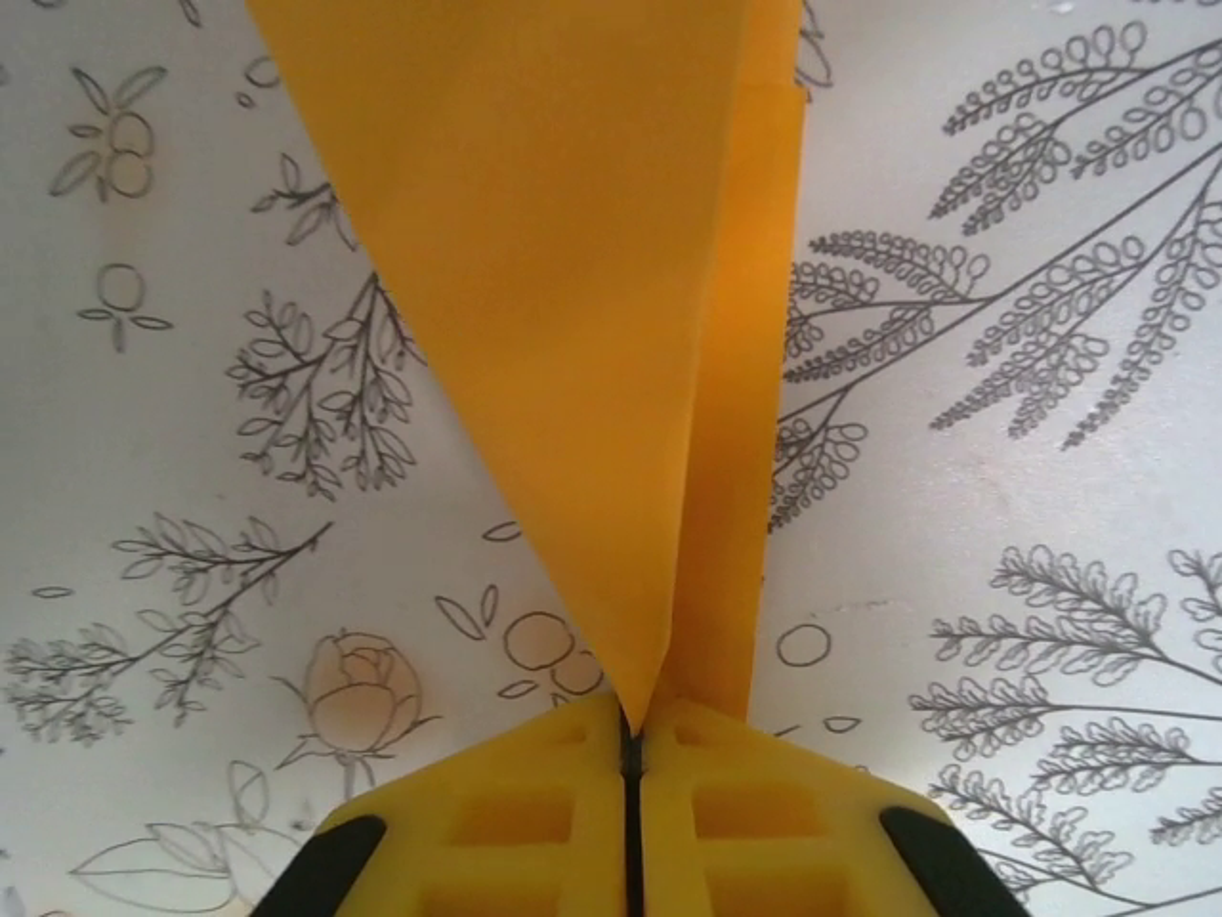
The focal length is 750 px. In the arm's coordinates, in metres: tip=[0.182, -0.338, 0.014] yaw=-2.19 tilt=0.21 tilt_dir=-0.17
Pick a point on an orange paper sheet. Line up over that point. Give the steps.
Orange paper sheet: at (562, 172)
Spot straight below the gripper: (632, 726)
Error right in the image ≈ -0.005 m
Error up in the image ≈ 0.065 m
Image right, in the arm's axes = (cos(yaw), sin(yaw)) = (cos(-2.19), sin(-2.19)) = (-0.580, -0.814)
Image up, in the arm's axes = (-sin(yaw), cos(yaw)) = (0.814, -0.580)
Move = error right · image right + error up · image up = -0.005 · (-0.580, -0.814) + 0.065 · (0.814, -0.580) = (0.056, -0.034) m
Target = tip + move = (0.182, -0.338) + (0.056, -0.034) = (0.238, -0.372) m
Length of the move = √(0.056² + (-0.034)²) = 0.066 m
Lined up before moving (within 0.02 m)? 0.066 ≥ 0.02, so no
